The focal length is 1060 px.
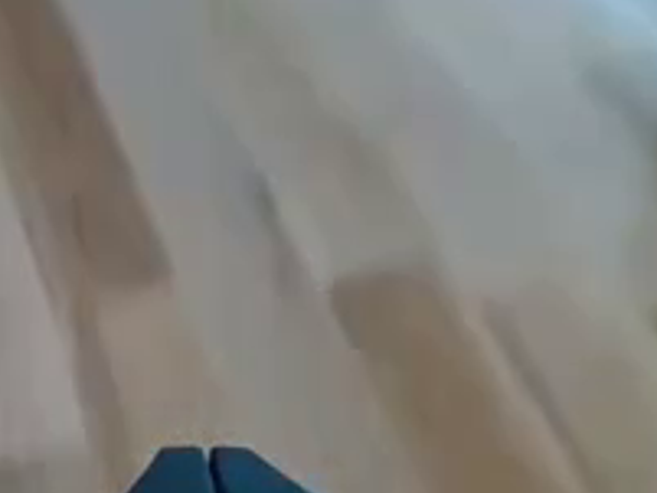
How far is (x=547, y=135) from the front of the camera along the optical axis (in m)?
0.412

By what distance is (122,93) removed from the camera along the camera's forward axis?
41.3 cm

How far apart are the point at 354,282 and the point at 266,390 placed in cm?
5.2

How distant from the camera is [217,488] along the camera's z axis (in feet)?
0.304

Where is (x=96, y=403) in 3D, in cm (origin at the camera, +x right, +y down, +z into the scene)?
(-7.1, 4.8, 32.0)

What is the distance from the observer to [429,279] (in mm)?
362

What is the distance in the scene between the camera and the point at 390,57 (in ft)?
1.426

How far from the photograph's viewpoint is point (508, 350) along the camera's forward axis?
346 mm

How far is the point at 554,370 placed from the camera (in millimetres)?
343

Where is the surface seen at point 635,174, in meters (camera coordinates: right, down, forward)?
(0.104, -0.024, 0.400)

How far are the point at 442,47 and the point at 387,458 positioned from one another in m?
0.189

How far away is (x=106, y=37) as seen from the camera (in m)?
0.433

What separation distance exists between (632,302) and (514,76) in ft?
0.362

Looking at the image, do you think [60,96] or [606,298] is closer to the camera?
[606,298]

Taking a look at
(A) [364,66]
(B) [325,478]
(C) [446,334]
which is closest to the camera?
(B) [325,478]

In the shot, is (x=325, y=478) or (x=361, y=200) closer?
(x=325, y=478)

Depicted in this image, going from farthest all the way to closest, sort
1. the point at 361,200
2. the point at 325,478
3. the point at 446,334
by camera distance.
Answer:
the point at 361,200
the point at 446,334
the point at 325,478

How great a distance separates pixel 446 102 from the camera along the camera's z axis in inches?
16.51

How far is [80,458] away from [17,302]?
6.4cm

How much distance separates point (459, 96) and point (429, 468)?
162mm

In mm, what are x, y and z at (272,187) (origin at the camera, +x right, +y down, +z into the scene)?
(-21, -21, 385)

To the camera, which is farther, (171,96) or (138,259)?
(171,96)

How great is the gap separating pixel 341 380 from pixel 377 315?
1.11 inches
